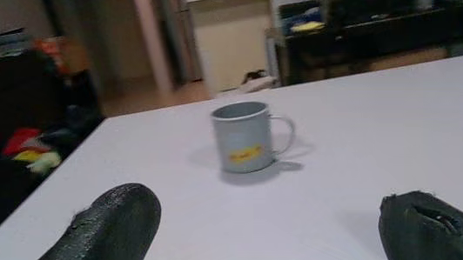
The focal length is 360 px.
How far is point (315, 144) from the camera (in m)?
0.501
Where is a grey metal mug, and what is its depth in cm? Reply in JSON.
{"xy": [241, 123], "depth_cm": 41.7}
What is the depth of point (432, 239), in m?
0.076
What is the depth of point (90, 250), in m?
0.066
